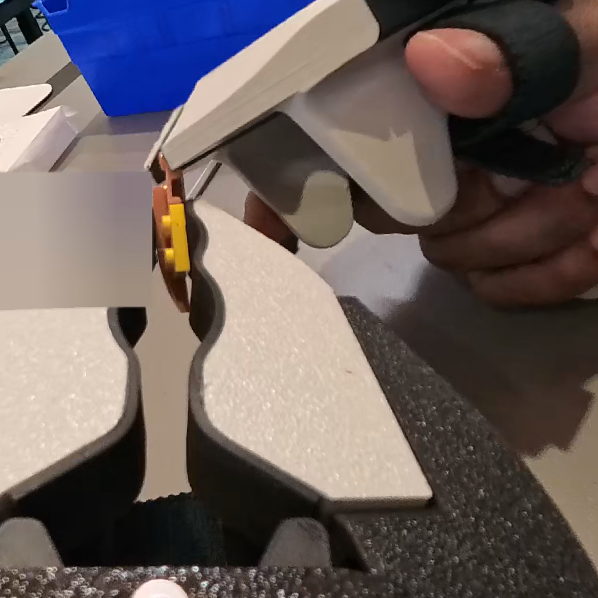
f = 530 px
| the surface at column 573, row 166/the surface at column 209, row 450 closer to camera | The surface at column 209, row 450 |
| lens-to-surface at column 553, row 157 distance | 156mm |
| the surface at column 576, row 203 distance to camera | 170mm |
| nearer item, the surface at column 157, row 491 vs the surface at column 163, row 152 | The surface at column 163, row 152 |
